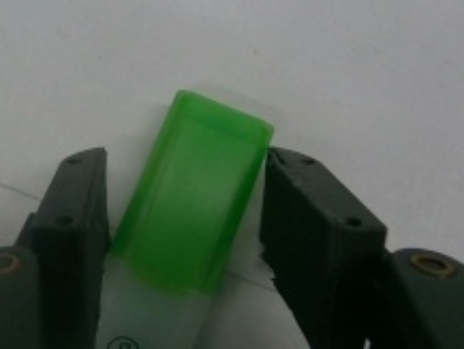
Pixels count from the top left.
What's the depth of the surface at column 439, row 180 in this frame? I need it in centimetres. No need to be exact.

12 centimetres

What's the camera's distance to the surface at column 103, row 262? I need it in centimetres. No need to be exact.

9 centimetres

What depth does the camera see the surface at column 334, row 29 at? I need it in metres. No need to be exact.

0.12 metres

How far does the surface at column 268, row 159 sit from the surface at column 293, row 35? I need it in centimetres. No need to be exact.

4 centimetres

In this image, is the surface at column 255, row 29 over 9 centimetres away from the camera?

yes

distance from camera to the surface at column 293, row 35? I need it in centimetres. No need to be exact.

12 centimetres

